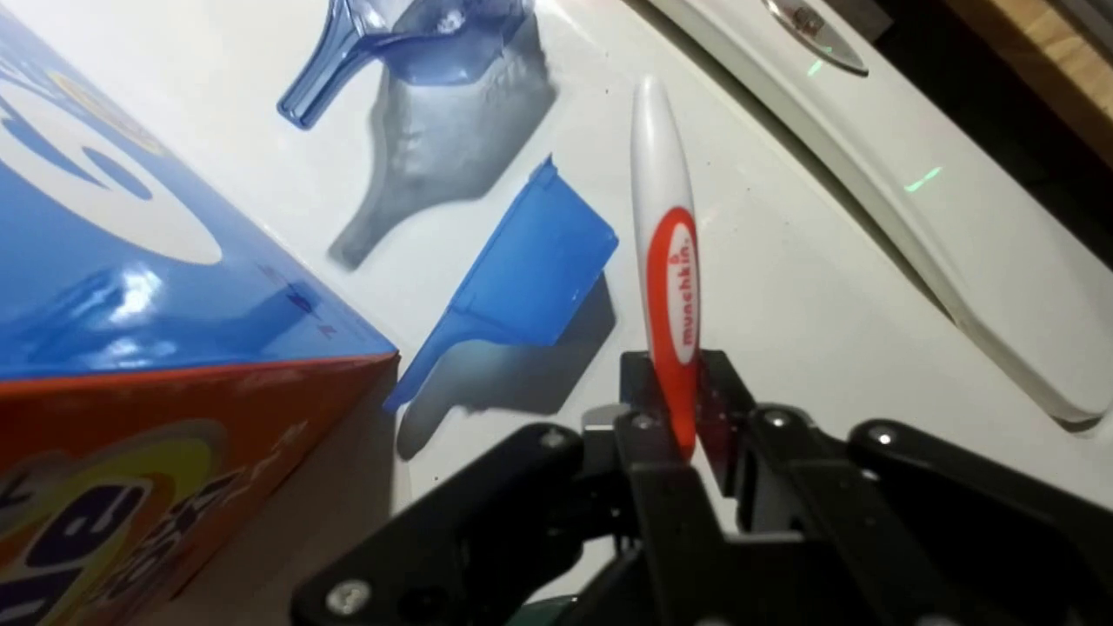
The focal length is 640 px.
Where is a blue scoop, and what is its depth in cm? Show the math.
Location: (535, 272)
Endpoints: (464, 280), (555, 340)
Size in the image = √((555 - 464)² + (340 - 280)²) = 109 px
Real size ≈ 4.7 cm
Distance = focal length · real size / size in the image = 640 · 4.7 / 109 = 27.6 cm
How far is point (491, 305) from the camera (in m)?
0.260
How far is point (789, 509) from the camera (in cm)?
10.3
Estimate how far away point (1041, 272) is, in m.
0.364
